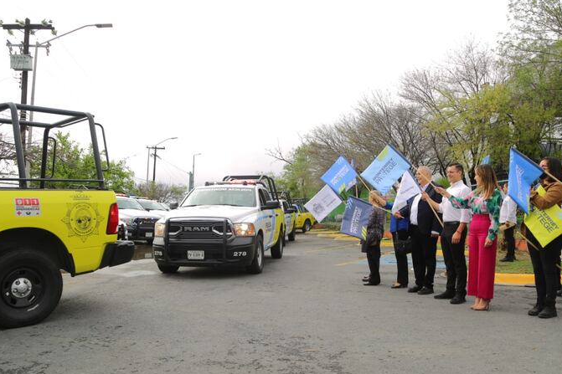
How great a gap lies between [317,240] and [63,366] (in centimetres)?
1816

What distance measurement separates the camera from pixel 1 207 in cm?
553

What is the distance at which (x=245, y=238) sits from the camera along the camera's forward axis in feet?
32.7

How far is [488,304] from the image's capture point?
6.80m

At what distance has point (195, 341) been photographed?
17.0 ft

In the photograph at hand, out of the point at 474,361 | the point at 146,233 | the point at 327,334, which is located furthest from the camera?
the point at 146,233

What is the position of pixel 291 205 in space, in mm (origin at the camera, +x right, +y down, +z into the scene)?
(475, 799, 22216)

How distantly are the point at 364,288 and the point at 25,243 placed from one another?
5.30m

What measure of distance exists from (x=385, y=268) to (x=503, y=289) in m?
3.49

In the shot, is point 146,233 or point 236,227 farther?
point 146,233

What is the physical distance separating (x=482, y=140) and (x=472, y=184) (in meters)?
6.54

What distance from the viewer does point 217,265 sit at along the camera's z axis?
32.3ft

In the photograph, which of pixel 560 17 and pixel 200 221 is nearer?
pixel 200 221

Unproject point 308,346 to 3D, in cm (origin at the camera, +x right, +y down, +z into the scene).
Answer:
(27, 158, 502)

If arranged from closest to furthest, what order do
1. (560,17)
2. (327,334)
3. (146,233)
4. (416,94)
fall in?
1. (327,334)
2. (146,233)
3. (560,17)
4. (416,94)

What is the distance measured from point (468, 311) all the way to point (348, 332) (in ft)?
6.79

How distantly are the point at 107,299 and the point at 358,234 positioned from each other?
4.63 m

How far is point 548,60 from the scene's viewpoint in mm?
24446

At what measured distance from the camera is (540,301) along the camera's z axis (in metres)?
6.39

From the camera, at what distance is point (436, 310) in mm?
6783

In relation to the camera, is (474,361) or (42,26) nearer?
(474,361)

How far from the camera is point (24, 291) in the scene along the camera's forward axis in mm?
5889

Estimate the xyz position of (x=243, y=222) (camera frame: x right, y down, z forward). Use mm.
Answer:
(-737, 707, 10081)
